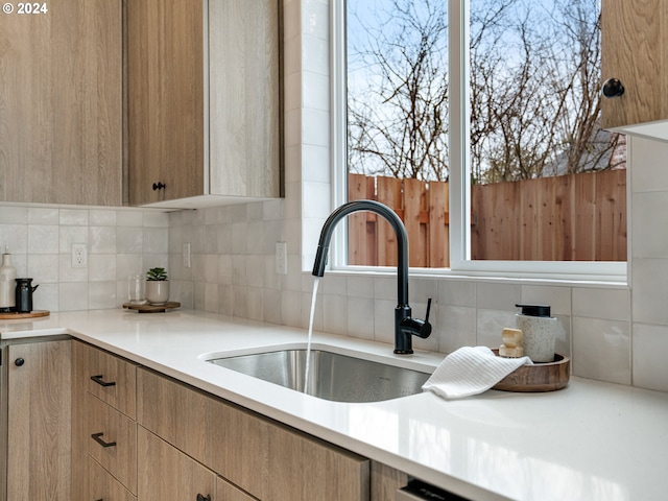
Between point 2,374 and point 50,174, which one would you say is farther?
point 50,174

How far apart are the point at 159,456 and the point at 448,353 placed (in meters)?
0.82

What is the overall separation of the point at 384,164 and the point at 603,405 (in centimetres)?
119

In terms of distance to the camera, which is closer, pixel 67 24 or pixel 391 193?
pixel 391 193

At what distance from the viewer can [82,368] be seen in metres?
2.02

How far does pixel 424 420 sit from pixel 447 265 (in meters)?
0.90

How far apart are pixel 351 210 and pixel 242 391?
0.64m

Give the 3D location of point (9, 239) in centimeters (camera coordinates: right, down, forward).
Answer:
(-148, -5, 258)

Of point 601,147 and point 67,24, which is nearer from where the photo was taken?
point 601,147

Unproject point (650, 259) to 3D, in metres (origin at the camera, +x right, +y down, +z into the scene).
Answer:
(0.65, 0.02, 1.16)

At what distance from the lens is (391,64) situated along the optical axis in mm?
2014

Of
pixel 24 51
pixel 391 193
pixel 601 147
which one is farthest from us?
pixel 24 51

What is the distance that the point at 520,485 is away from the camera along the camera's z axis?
687 millimetres

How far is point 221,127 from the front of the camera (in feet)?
6.82

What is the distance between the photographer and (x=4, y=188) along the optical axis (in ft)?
7.52

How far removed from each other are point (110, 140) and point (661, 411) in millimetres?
2352

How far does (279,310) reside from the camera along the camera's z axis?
7.34 feet

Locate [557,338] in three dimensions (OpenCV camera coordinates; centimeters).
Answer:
(52, 21, 132)

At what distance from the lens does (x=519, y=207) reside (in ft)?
5.13

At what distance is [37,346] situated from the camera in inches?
80.7

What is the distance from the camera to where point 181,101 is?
86.0 inches

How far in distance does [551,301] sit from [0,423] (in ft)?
6.23

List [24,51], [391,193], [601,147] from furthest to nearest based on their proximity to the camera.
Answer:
[24,51]
[391,193]
[601,147]
